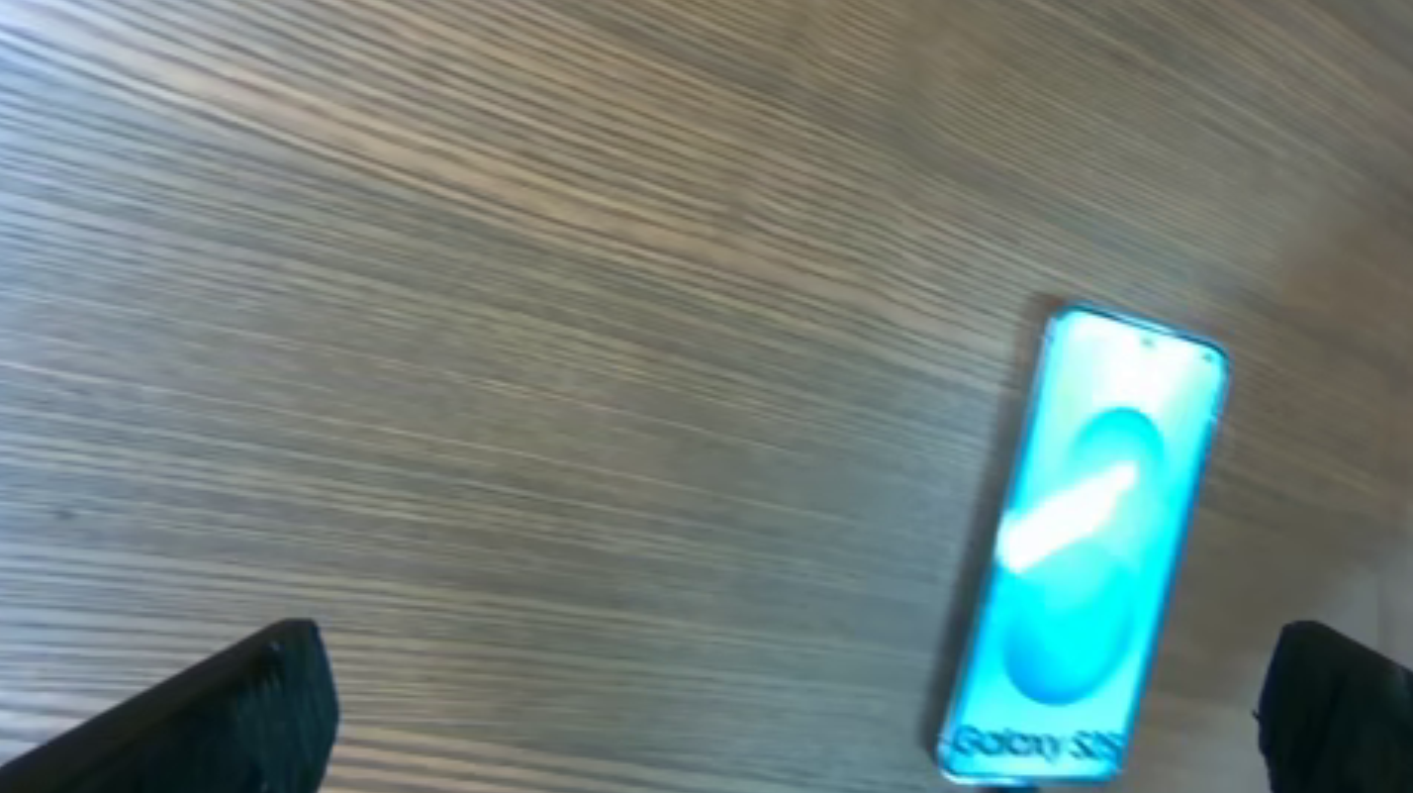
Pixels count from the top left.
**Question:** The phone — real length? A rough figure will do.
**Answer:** About 14 cm

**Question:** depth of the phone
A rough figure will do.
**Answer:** About 29 cm

